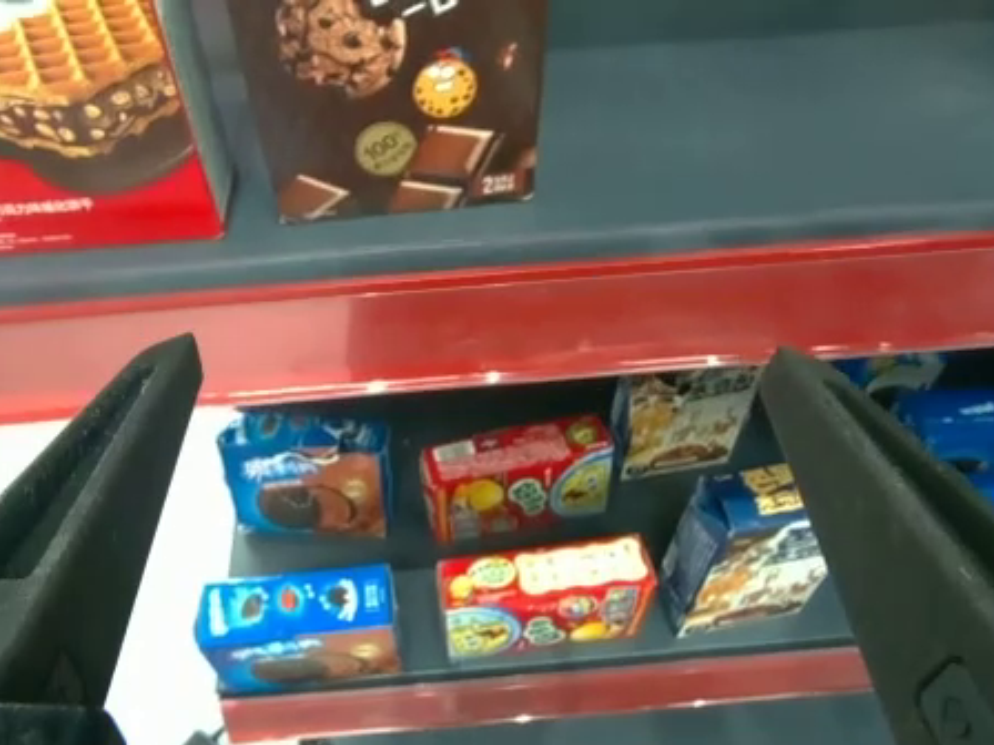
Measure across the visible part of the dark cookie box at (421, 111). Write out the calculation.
True size ≈ 8.6 cm
Opposite edges: (254, 111), (538, 111)
Size in the image = 538 - 254 = 284 px
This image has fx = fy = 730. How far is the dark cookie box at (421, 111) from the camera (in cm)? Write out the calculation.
Distance = focal length · true size / size in the image = 730 · 8.6 / 284 = 22.1 cm
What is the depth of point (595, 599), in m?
0.490
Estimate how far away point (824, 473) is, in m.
0.107
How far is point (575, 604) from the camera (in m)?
0.491
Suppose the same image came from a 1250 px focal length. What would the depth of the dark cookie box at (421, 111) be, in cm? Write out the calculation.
Distance = focal length · true size / size in the image = 1250 · 8.6 / 284 = 37.9 cm
